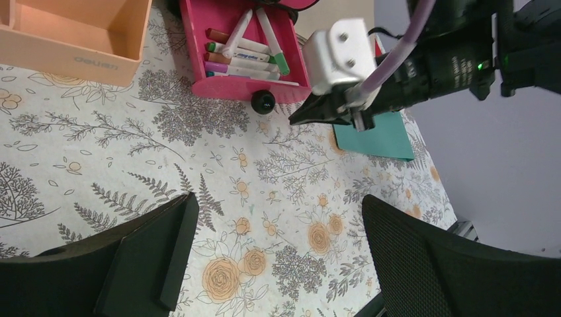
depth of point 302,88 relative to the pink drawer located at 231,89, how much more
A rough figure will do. 58 mm
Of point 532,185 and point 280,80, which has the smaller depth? Point 280,80
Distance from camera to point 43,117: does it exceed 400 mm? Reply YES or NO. NO
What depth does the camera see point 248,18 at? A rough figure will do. 382 mm
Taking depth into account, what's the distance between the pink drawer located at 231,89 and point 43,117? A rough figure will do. 172 mm
